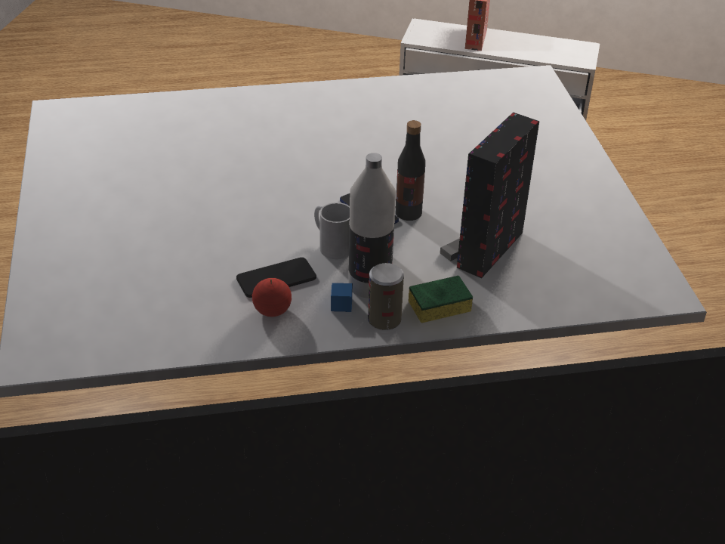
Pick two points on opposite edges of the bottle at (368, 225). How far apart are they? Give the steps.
True size ≈ 8.4 cm
Edge pixels: (350, 225), (393, 225)
Size in the image = 393 - 350 = 43 px
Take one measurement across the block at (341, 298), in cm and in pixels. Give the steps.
True size ≈ 5.5 cm
Edge pixels: (341, 283), (341, 311)
Size in the image = 311 - 283 = 28 px
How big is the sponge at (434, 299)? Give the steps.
True size ≈ 11.8 cm
Edge pixels: (411, 305), (469, 292)
Size in the image = √((469 - 411)² + (305 - 292)²) = 59 px
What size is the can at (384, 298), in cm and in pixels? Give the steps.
True size ≈ 13.2 cm
Edge pixels: (383, 329), (387, 263)
Size in the image = √((387 - 383)² + (329 - 263)²) = 66 px
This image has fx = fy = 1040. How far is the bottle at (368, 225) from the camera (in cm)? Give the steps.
Distance = focal length × true size / size in the image = 1040 × 8.4 / 43 = 203.2 cm
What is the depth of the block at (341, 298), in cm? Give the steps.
Distance = focal length × true size / size in the image = 1040 × 5.5 / 28 = 204.3 cm
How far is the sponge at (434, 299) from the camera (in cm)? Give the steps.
Distance = focal length × true size / size in the image = 1040 × 11.8 / 59 = 208.0 cm
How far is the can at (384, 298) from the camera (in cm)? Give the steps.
Distance = focal length × true size / size in the image = 1040 × 13.2 / 66 = 208.0 cm
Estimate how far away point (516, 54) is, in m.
3.654
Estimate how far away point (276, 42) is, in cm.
481.1
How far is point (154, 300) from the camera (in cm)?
208.3
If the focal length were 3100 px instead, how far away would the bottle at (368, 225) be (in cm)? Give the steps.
Distance = focal length × true size / size in the image = 3100 × 8.4 / 43 = 605.6 cm
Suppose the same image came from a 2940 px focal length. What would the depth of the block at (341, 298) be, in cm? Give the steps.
Distance = focal length × true size / size in the image = 2940 × 5.5 / 28 = 577.5 cm
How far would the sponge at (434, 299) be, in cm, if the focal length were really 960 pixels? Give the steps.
Distance = focal length × true size / size in the image = 960 × 11.8 / 59 = 192.0 cm
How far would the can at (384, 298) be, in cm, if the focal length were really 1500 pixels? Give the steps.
Distance = focal length × true size / size in the image = 1500 × 13.2 / 66 = 300.0 cm
